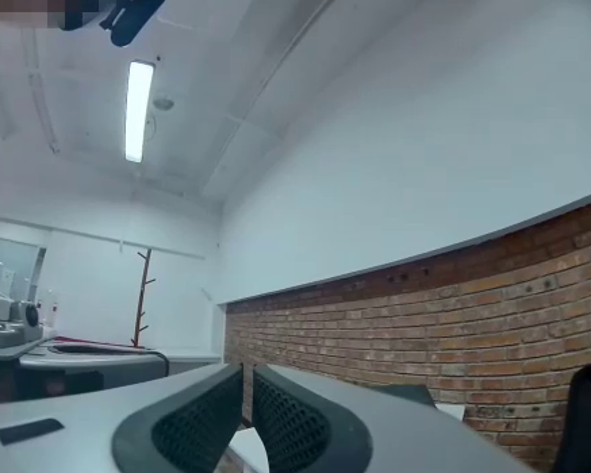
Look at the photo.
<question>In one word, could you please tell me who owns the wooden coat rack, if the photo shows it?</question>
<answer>Unknown</answer>
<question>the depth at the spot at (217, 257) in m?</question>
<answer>3.01 m</answer>
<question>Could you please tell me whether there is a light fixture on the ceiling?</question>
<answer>Yes, there is.</answer>
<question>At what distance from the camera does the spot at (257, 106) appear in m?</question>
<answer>1.91 m</answer>
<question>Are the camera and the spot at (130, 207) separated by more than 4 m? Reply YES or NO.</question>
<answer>NO</answer>
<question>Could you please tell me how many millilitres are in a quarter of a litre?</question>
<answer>250 millilitres</answer>
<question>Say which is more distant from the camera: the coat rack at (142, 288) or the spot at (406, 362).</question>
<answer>The coat rack at (142, 288)</answer>
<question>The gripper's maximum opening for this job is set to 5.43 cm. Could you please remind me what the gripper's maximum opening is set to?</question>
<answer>The gripper's maximum opening is set to 5.43 cm.</answer>
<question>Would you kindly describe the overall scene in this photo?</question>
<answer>This is an indoor room with white upper walls, a white ceiling and exposed brick along the lower part of one wall. A dark gripper with textured fingers reaches over a pale surface in the foreground. A brown wooden coat rack stands near the far corner, and a long light shines overhead.</answer>
